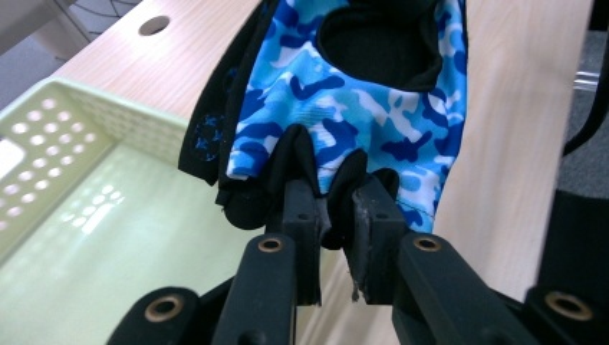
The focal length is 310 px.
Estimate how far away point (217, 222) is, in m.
0.257
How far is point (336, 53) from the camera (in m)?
0.100
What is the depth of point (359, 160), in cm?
8.9
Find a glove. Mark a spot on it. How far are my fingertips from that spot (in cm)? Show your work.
Where the fingertips would meet: at (331, 193), depth ≈ 11.4 cm
Glove: at (332, 104), depth ≈ 9.0 cm
Ahead = object depth − fingertip depth = 9.0 − 11.4 = -2.4 cm
Right of the fingertips ≈ -0.2 cm
Down from the fingertips ≈ -2.7 cm
Straight-line distance = √(ahead² + right² + down²) = √((-2.4)² + (-0.2)² + (-2.7)²) = 3.6 cm
